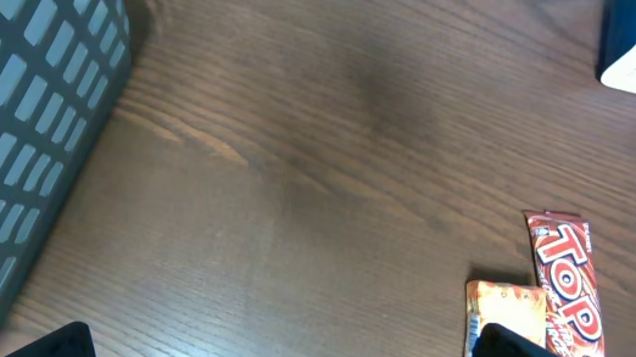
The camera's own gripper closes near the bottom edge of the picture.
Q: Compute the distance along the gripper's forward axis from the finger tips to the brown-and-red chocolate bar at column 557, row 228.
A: 22.5 centimeters.
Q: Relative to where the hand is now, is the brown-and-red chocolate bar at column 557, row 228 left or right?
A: Right.
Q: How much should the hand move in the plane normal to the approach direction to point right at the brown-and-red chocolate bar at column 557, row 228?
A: 23.6 centimeters right, 9.4 centimeters down.
